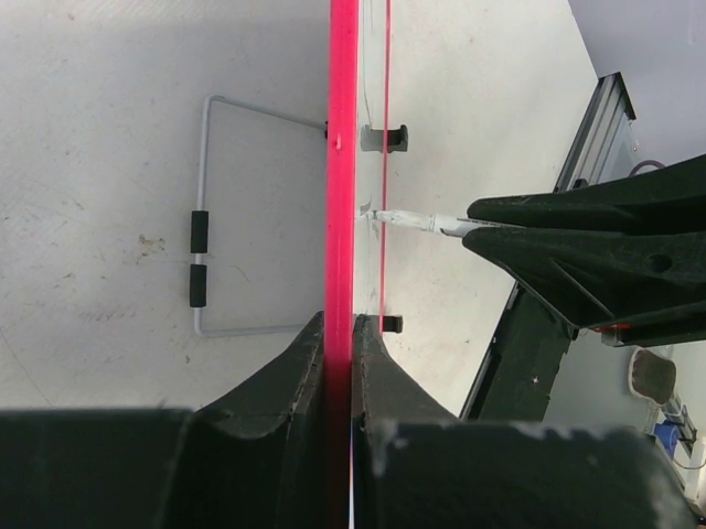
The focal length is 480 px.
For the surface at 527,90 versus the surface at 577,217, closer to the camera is the surface at 577,217.
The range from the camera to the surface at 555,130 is 61.4 centimetres.
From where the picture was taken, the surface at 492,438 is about 3.3 centimetres away.
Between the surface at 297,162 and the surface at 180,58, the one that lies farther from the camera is the surface at 297,162.
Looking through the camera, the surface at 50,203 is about 25.0 centimetres away.
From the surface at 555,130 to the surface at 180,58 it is 49.1 centimetres.
